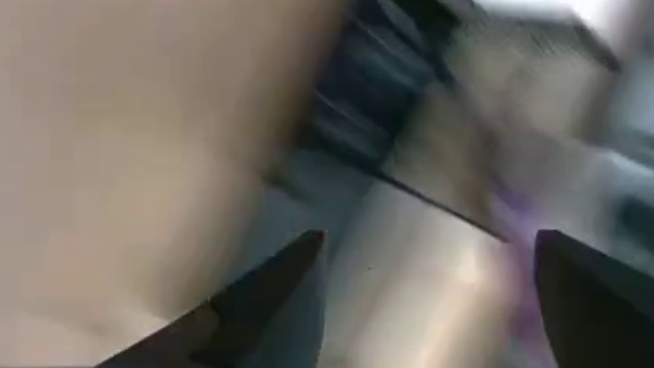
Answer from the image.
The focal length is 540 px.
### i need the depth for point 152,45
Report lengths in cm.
21.8 cm

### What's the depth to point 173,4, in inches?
8.5 in

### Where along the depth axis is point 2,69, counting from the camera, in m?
0.193 m

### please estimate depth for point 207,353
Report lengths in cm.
6.3 cm

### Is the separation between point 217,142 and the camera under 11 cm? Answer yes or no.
no

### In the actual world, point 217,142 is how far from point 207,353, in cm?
19.2 cm

